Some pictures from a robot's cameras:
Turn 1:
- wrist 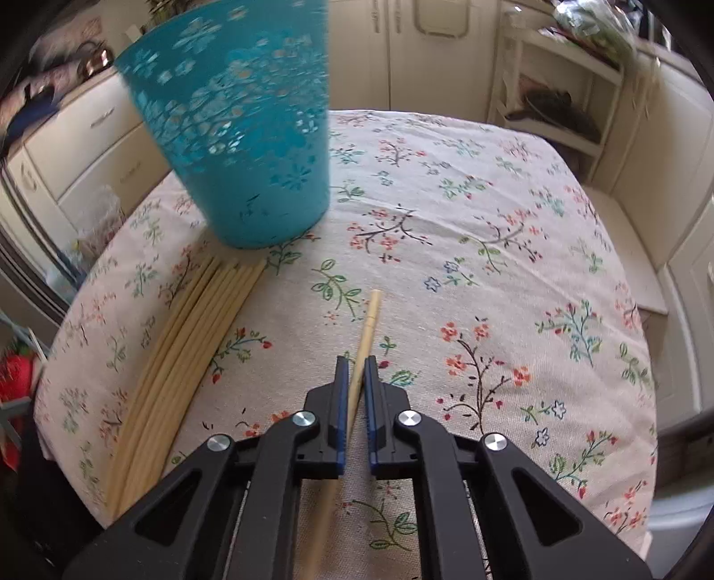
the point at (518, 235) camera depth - 17.1 centimetres
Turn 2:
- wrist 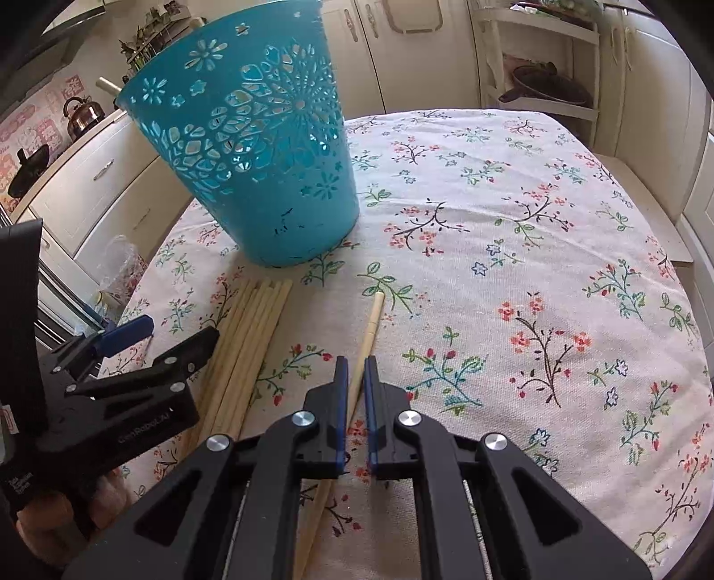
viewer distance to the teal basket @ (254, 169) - 12.0 centimetres
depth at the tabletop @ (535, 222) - 15.3 centimetres
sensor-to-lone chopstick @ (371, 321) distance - 14.4 centimetres
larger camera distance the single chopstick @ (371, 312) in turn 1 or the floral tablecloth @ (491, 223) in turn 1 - The floral tablecloth
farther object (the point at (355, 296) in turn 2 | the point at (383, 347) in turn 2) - The point at (355, 296) in turn 2
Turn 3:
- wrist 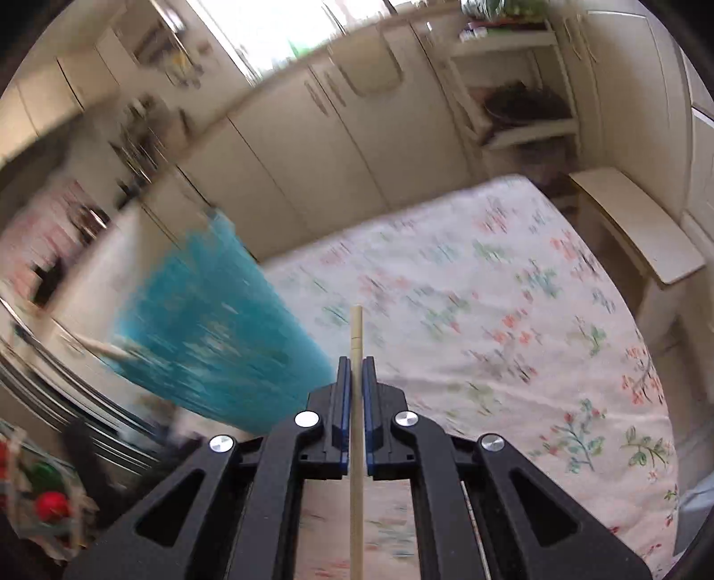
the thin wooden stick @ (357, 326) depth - 14.7 centimetres
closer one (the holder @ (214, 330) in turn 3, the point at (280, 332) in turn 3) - The holder @ (214, 330) in turn 3
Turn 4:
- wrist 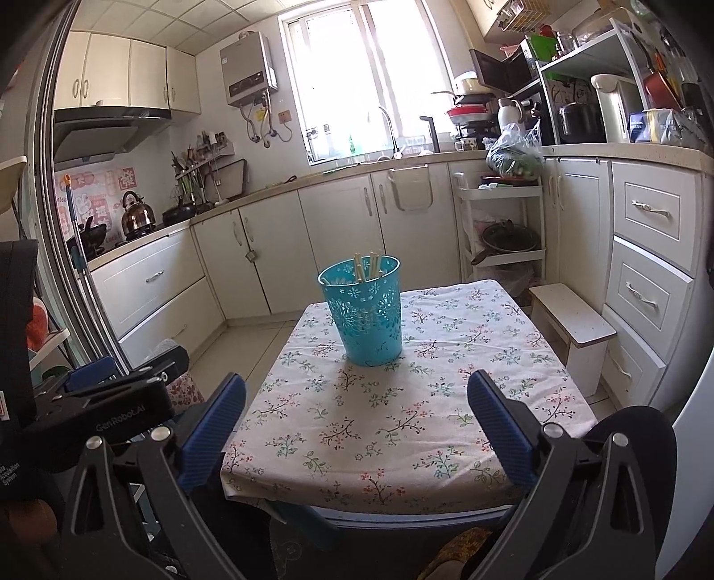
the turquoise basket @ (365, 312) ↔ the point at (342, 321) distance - 4.5 centimetres
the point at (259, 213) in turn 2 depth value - 14.3 centimetres
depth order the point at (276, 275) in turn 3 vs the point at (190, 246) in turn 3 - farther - The point at (276, 275) in turn 3
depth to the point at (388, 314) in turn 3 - 24.5 centimetres
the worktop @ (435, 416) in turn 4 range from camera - 32.4 centimetres
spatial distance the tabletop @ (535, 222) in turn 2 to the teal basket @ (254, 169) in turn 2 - 17.7 centimetres
